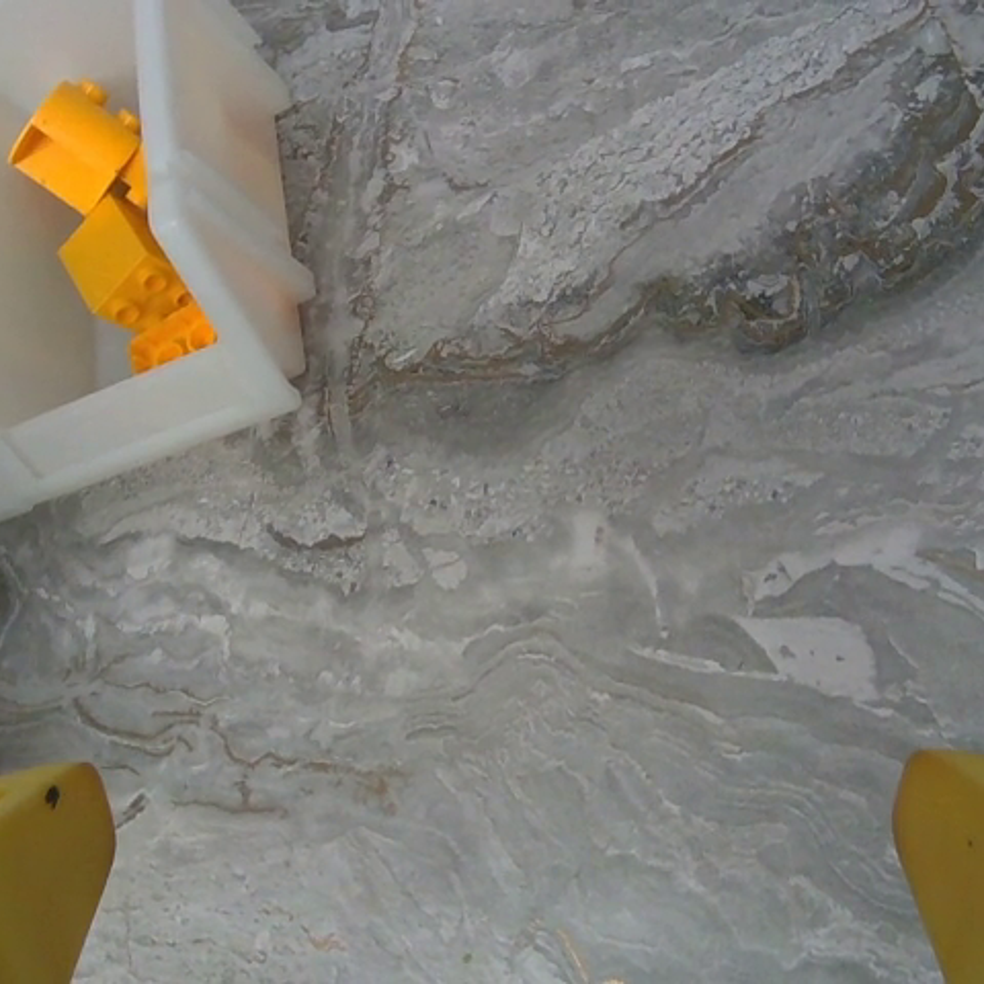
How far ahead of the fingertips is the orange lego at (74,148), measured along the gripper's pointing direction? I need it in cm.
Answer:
Roughly 25.3 centimetres.
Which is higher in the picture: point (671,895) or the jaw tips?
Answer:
The jaw tips.
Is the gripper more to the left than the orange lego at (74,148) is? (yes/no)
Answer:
No.
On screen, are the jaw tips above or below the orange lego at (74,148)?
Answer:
Below.
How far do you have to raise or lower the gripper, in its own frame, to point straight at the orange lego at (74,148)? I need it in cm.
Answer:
Up by 6.2 centimetres.
